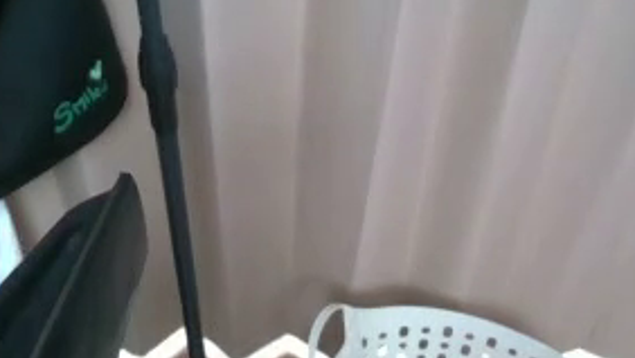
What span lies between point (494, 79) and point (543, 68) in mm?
62

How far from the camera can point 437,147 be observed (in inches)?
39.63

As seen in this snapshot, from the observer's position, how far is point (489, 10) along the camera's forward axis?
855 millimetres

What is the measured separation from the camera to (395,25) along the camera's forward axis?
0.893 meters

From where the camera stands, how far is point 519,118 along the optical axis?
3.142 feet

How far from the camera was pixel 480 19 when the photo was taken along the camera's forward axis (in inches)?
34.13

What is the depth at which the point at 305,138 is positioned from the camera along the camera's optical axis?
1027 mm

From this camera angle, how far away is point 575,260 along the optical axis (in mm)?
1134

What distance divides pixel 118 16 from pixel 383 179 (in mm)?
420

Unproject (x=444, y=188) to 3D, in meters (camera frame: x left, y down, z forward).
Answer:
(-0.189, 0.014, 1.054)

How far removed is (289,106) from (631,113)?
455 millimetres

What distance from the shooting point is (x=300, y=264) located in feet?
3.900

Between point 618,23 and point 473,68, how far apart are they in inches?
6.97

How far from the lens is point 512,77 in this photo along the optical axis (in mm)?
917

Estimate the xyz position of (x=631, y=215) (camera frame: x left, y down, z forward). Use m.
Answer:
(-0.473, 0.054, 1.054)

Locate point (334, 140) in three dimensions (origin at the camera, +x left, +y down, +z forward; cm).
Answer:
(-2.6, -5.2, 102.5)
